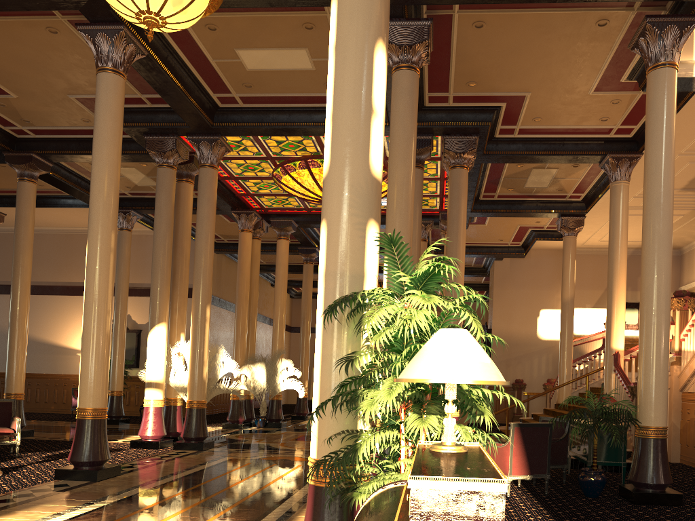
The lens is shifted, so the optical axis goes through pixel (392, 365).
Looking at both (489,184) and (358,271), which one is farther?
(489,184)

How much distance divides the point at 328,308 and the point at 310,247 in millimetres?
17445

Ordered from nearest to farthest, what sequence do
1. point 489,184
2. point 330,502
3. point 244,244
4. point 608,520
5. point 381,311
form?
point 381,311
point 330,502
point 608,520
point 489,184
point 244,244

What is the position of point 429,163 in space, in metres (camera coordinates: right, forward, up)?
(0.71, 12.91, 4.43)

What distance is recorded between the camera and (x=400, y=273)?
9.83ft

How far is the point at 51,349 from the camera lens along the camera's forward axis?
2002 cm

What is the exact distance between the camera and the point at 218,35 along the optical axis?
8353 millimetres

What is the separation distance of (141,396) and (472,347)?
64.8 feet

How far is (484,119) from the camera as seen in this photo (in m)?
10.3

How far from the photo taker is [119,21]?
7.58 meters

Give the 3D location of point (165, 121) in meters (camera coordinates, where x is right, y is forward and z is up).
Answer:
(-4.21, 10.73, 4.44)

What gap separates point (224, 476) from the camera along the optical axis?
8.15 m

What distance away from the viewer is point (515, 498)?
7185 mm

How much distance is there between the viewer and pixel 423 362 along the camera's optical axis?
2046mm

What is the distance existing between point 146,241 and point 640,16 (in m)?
16.8

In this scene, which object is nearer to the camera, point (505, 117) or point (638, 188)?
point (505, 117)

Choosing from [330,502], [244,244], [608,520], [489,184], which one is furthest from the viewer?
[244,244]

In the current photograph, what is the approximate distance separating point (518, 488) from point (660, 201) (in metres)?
4.01

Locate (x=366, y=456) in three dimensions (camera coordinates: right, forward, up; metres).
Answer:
(-0.12, 2.78, -0.43)

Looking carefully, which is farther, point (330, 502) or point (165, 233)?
point (165, 233)

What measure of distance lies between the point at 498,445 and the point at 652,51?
17.1ft

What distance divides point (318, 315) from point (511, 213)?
43.1 ft

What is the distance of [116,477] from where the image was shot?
7796 millimetres
